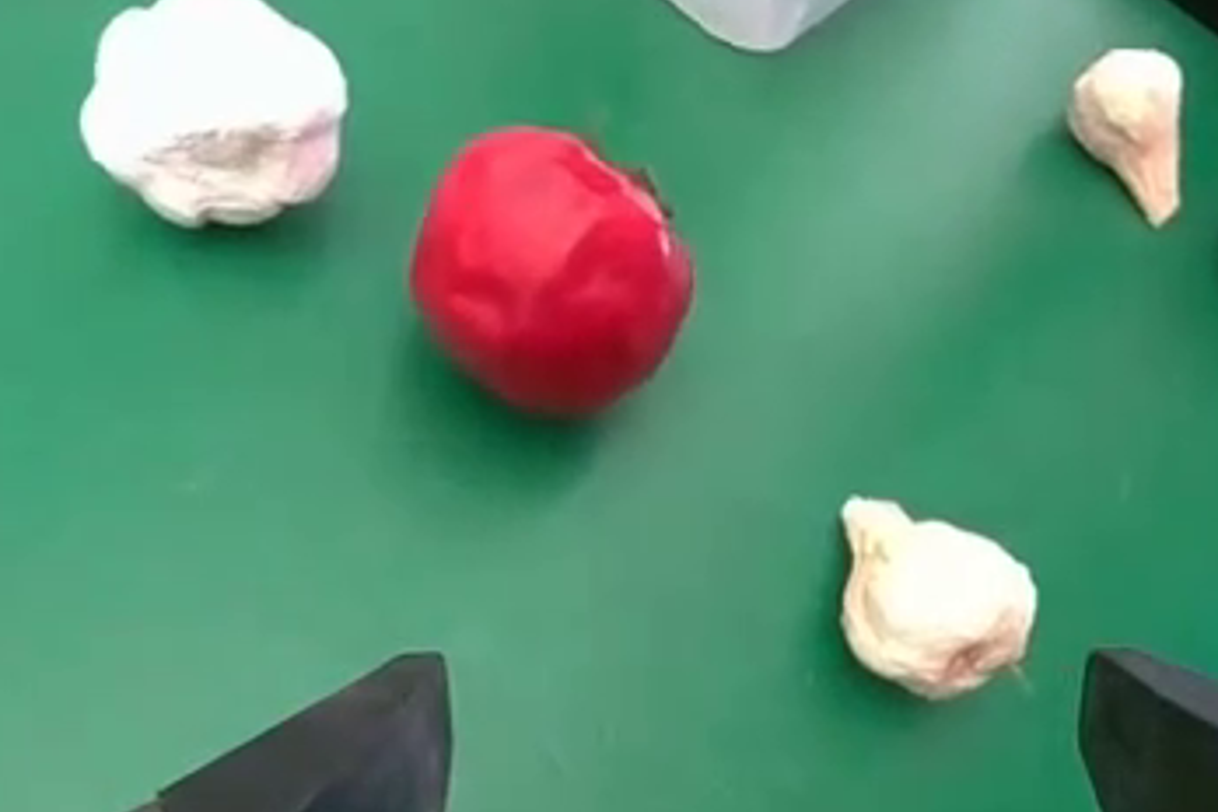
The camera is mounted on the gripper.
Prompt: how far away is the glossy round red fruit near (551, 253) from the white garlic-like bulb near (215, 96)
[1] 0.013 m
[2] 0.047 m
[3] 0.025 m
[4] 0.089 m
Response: 4

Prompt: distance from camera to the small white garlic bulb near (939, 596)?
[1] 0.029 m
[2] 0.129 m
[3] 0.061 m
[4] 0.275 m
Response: 4

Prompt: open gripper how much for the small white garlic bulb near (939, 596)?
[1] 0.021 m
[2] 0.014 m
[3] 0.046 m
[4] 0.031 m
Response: 3

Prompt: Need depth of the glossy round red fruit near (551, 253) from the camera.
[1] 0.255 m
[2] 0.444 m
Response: 1

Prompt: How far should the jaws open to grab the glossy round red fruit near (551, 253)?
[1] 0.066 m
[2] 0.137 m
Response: 1

